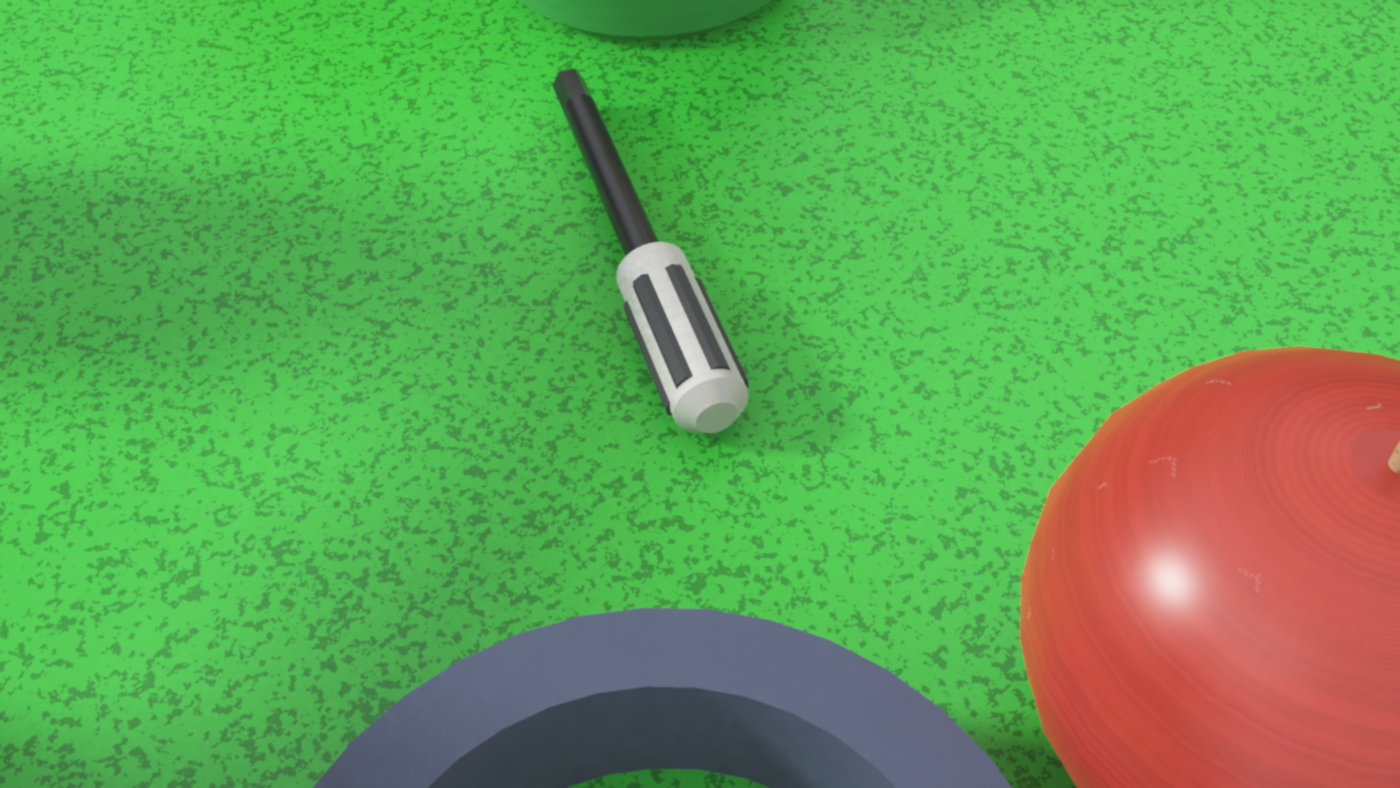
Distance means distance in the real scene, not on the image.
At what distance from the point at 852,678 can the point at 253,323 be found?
140mm

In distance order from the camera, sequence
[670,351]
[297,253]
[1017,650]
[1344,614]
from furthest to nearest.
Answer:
[297,253] > [670,351] > [1017,650] > [1344,614]

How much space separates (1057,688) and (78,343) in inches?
7.46

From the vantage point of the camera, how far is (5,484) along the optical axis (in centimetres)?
24.5

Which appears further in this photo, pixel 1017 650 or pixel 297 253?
pixel 297 253

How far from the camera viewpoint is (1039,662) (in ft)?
0.59

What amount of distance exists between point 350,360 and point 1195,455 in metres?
0.16

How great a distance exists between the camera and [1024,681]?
21.7 cm

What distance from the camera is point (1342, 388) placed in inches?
6.62

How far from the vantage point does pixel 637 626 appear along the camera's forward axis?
0.644ft

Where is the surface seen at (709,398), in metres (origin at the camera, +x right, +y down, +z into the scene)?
(0.002, 0.001, 0.239)

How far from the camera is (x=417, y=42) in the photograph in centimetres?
32.6

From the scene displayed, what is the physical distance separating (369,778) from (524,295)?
113 mm

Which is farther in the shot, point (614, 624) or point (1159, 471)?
point (614, 624)

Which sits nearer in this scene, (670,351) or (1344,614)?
(1344,614)

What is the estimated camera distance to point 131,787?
0.682ft

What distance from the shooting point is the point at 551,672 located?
0.630 feet

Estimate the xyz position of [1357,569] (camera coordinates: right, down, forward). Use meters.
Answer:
(0.070, 0.019, 0.152)

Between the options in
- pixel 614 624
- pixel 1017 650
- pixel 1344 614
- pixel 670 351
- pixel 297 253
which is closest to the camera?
pixel 1344 614

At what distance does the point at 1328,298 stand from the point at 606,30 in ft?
0.53

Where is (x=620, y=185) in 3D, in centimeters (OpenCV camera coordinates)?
(-1.5, -4.0, 27.6)

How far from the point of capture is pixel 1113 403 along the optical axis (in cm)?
25.2
